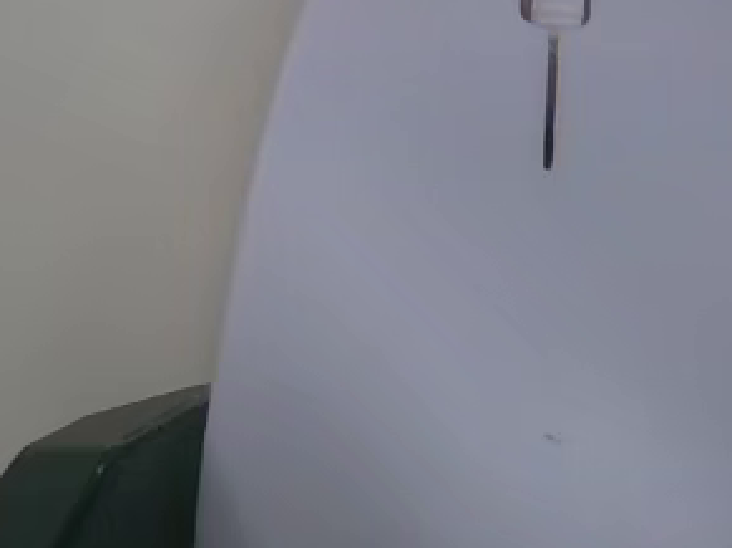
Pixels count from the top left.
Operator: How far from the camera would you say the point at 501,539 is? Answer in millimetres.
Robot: roughly 78 mm
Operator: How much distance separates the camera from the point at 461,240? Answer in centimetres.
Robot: roughly 9.2 cm
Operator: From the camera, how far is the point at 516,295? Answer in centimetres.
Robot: roughly 8.8 cm
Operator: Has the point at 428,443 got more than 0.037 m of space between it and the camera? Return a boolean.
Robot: true
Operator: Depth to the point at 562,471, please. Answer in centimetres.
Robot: roughly 8.0 cm
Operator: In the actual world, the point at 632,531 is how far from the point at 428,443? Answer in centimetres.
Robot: roughly 1.8 cm
